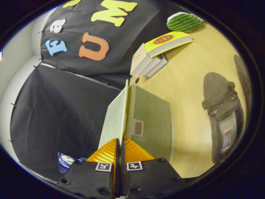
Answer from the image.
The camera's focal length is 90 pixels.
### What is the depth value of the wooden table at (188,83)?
It's about 10.8 inches away.

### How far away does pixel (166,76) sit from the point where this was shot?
Somewhere near 16.2 inches.

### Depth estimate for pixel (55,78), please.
Maybe 32.5 inches.

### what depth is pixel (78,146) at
29.9 inches from the camera.

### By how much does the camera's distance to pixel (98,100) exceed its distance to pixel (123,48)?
It's 12.0 inches deeper.

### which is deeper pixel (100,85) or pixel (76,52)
Pixel (100,85) is farther.

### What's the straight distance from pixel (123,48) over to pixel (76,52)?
Approximately 21.0 inches.

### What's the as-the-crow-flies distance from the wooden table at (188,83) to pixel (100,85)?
The distance is about 37.7 inches.

